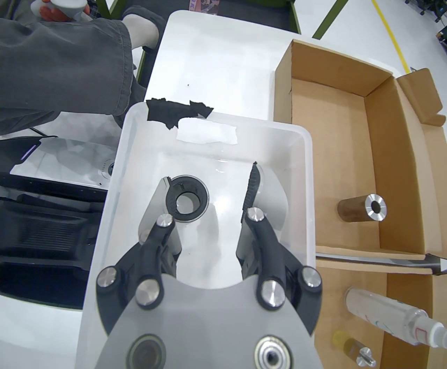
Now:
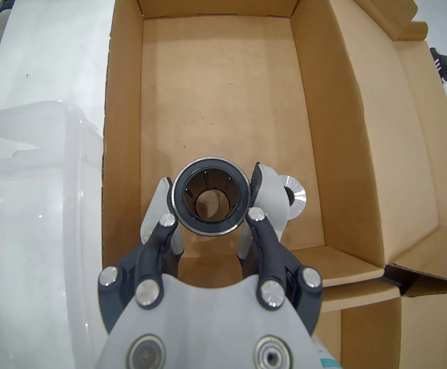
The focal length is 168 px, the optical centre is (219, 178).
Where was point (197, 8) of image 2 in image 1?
[313, 78]
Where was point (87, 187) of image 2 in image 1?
[299, 177]
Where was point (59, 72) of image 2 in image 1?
[215, 92]
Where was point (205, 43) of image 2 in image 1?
[315, 101]
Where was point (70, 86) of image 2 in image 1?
[224, 105]
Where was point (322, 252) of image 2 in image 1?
[383, 249]
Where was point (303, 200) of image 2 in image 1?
[384, 211]
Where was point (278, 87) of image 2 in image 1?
[357, 140]
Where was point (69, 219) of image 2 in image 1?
[308, 191]
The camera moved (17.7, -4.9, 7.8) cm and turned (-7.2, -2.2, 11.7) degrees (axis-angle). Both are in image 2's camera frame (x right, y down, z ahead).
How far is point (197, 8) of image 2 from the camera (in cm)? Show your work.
Match in image 1: (313, 78)
Lens distortion: too large to triangulate
Depth ≈ 20.2 cm
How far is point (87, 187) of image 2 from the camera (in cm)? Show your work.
Match in image 1: (299, 177)
Lens distortion: small
Without the rotation = (299, 177) rotated by (7.2, 2.2, -11.7) degrees = (304, 138)
Parallax in x = 304 − 87 = 217 px
Pixels from centre = 304 − 219 = 85 px
Depth = (focal length × move right − pixels from centre × move ahead) ÷ parallax = (168 × 17.7 − 85 × 7.8) ÷ 217 = (2973.6 − 663) ÷ 217 = 2310.6 ÷ 217 = 10.6 cm
